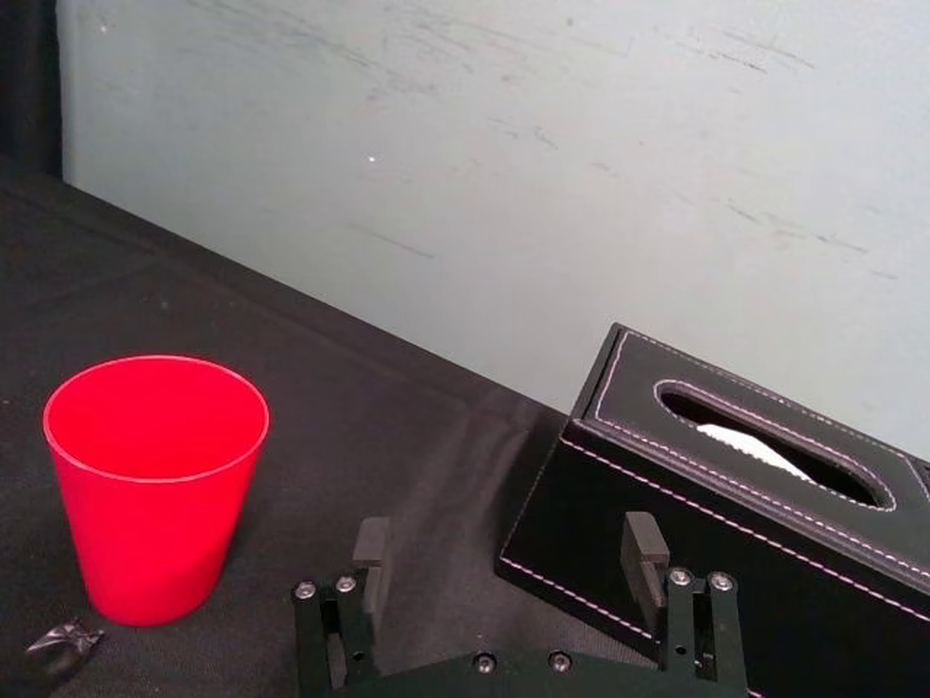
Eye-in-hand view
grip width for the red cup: 2.2 in.
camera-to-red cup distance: 6.2 in.
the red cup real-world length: 3.7 in.
